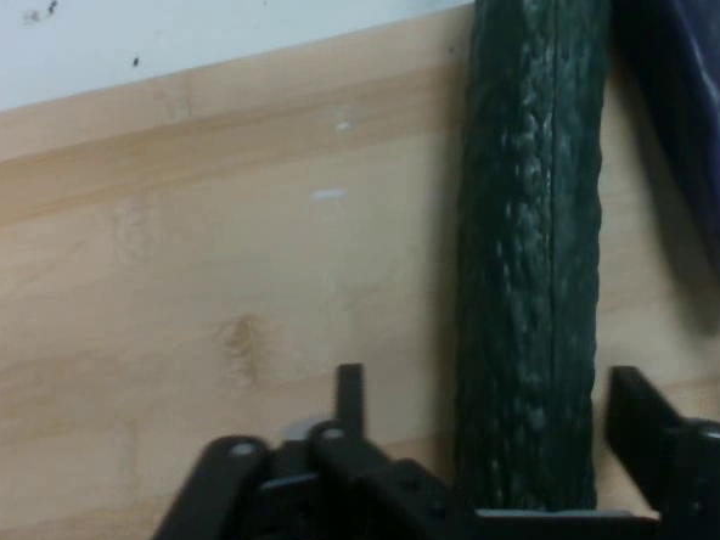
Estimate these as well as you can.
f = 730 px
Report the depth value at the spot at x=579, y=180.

19.1 cm

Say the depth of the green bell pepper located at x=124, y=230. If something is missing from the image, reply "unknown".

unknown

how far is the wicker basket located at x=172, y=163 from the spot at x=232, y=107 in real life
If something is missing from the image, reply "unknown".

unknown

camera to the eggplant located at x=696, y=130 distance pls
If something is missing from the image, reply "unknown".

20.4 cm

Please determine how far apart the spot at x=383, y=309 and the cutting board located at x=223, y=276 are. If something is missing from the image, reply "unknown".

5.1 cm

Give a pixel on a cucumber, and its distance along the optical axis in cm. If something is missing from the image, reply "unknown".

x=532, y=251, 18.5 cm

